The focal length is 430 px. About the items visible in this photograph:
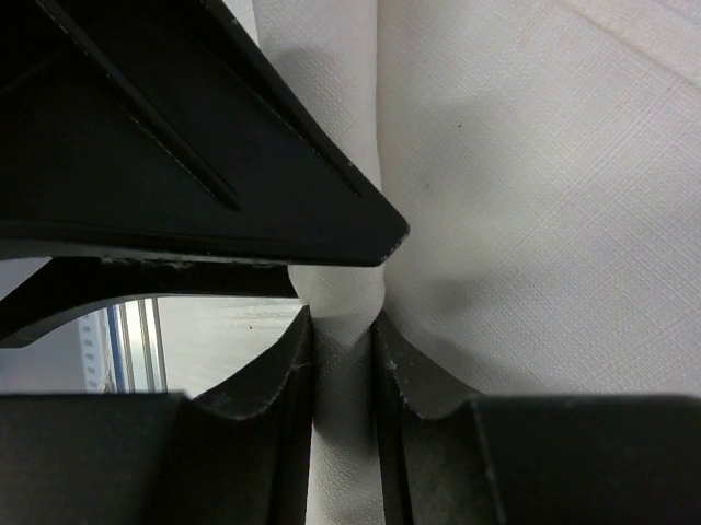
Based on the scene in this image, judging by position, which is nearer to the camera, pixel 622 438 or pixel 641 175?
pixel 622 438

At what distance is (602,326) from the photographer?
106mm

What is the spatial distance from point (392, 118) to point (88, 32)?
0.088 m

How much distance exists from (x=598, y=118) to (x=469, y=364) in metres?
0.076

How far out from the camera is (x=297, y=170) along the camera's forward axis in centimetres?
8.6

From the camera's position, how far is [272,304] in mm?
190

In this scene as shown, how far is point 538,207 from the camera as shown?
113 millimetres

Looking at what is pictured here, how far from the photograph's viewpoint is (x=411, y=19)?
0.133 meters

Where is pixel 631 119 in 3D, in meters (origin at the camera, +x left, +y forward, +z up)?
(-0.066, 0.098, 0.033)

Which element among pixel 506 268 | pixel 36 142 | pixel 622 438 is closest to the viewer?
pixel 622 438

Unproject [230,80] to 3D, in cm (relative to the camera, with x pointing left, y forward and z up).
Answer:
(2.4, 8.5, 3.7)

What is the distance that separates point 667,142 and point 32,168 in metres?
0.128

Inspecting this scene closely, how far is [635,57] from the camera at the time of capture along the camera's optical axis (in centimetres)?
9.7

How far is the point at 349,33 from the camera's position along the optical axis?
4.60 inches

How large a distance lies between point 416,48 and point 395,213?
71 mm

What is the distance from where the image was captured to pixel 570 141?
0.351 ft

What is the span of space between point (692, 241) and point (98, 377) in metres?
0.365

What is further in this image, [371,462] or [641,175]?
[371,462]

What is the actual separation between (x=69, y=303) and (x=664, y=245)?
0.553ft

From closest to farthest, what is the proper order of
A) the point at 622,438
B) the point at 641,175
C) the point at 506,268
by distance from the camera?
the point at 622,438 < the point at 641,175 < the point at 506,268

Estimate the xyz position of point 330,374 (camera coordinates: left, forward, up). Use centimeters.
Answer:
(0.5, 12.4, -3.2)

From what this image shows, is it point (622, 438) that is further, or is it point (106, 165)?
point (106, 165)

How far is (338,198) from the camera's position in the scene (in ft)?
0.287
